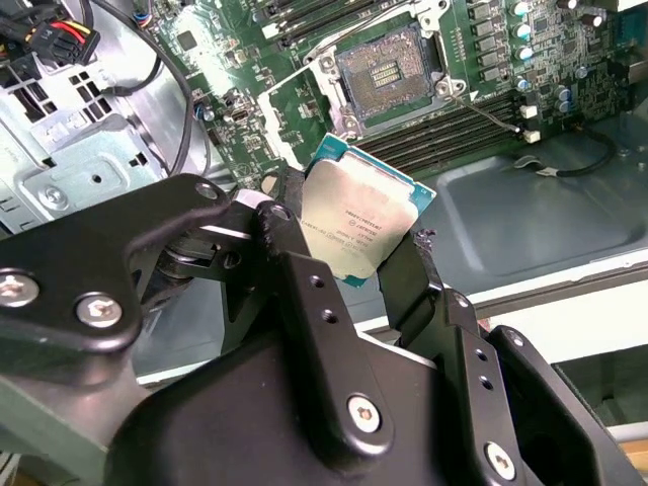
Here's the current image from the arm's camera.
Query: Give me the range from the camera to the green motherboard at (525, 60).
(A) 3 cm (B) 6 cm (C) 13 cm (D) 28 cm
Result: (D) 28 cm
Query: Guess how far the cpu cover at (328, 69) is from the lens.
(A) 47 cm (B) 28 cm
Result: (B) 28 cm
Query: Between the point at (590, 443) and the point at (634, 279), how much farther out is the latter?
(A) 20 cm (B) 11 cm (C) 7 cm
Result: (B) 11 cm
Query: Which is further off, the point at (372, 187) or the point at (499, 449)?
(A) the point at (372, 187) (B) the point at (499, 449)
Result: (A) the point at (372, 187)
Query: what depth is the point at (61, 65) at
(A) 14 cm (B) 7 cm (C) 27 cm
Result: (C) 27 cm
